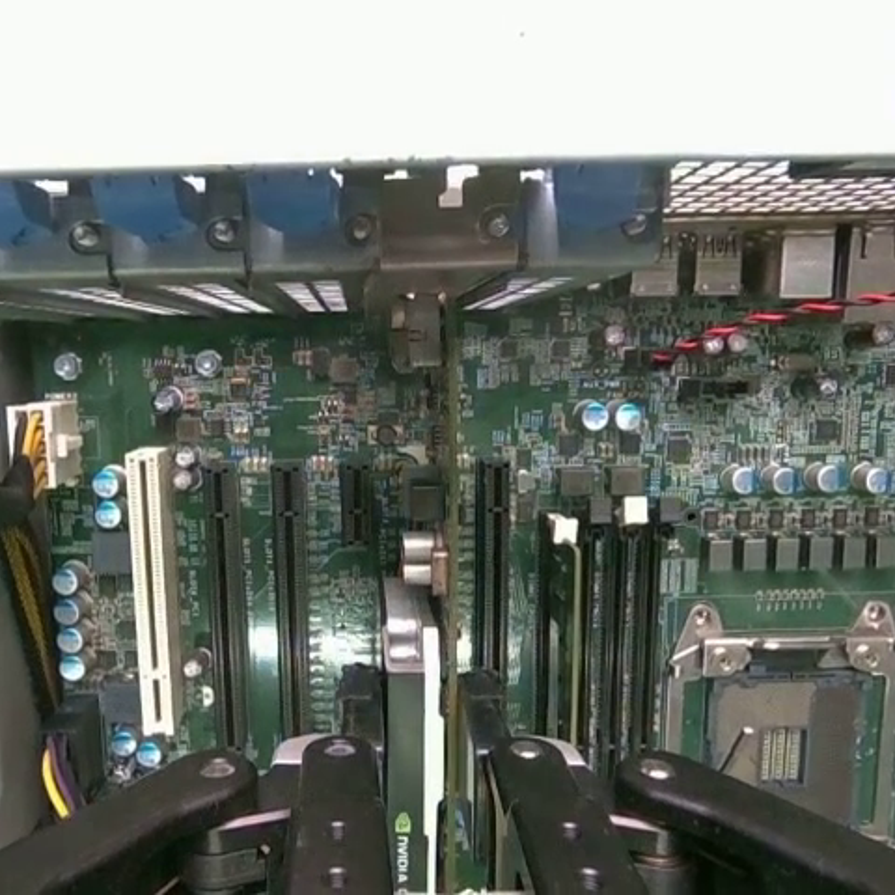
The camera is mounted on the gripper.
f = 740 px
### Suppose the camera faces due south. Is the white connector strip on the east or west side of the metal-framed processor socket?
east

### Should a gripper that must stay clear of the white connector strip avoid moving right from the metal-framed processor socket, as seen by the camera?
no

